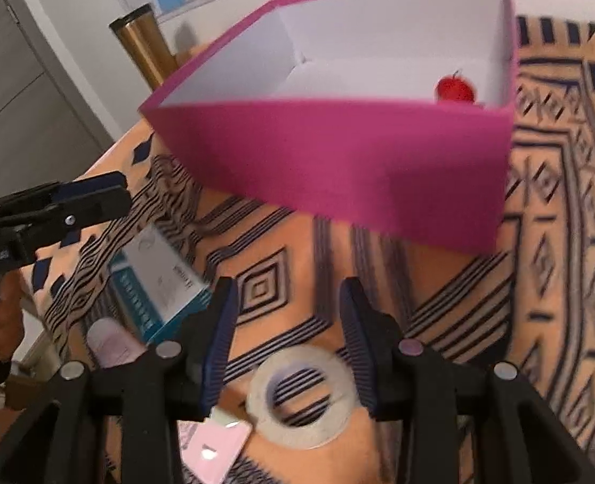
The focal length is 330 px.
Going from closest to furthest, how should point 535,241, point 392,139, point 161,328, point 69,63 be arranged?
point 392,139 → point 535,241 → point 161,328 → point 69,63

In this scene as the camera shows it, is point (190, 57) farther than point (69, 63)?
No

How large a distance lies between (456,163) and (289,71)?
0.342 metres

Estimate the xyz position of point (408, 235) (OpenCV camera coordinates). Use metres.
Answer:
(0.071, -0.003, 0.202)

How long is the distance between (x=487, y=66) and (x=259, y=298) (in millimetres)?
313

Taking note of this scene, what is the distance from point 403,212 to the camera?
184 mm

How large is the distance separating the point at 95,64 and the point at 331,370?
1311 mm

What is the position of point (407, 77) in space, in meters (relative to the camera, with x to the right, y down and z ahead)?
(0.119, -0.172, 0.303)

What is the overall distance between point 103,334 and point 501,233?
0.918ft

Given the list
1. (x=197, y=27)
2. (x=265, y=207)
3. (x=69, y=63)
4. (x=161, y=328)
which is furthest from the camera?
(x=69, y=63)

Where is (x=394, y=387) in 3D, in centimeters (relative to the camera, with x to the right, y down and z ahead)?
(2.4, 3.6, 7.2)

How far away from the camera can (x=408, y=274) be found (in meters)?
0.192

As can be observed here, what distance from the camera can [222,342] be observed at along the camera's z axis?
92 millimetres

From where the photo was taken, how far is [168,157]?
39.0cm

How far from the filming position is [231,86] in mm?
335

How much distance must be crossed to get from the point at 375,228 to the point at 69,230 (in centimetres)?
19.1

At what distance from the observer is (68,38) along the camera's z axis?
898 mm

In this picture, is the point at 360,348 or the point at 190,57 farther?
the point at 190,57

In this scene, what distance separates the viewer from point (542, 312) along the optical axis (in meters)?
0.140

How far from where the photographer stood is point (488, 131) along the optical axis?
0.107 meters

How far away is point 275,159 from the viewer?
20.7 cm

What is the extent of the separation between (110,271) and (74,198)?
0.133 metres
